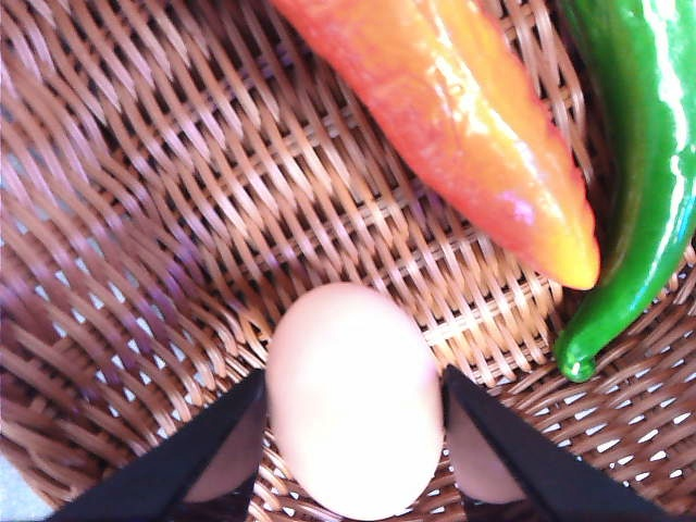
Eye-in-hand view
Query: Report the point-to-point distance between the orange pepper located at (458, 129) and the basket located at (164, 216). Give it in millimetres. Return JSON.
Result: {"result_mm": 83}
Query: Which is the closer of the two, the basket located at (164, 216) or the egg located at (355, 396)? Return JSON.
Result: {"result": "egg"}
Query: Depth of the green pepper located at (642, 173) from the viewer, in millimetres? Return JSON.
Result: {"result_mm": 119}
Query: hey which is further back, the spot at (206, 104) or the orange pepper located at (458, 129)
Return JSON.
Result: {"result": "spot at (206, 104)"}
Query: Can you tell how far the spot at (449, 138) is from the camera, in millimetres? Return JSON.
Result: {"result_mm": 107}
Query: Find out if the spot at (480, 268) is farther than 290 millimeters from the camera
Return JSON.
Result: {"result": false}
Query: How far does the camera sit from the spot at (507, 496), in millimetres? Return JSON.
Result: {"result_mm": 84}
